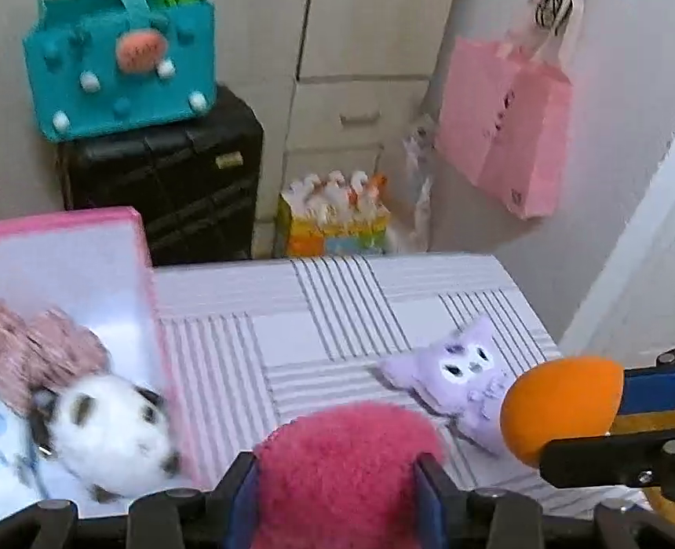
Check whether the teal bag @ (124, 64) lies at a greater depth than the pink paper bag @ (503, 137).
No.
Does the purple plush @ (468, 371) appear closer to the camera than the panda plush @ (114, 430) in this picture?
No.
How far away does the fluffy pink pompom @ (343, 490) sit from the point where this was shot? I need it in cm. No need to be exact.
13 centimetres.
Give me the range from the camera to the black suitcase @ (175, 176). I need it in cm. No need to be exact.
I'd estimate 93 centimetres.
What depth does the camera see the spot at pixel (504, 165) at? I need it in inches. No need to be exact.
Looks like 39 inches.
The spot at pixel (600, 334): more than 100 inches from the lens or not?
No.
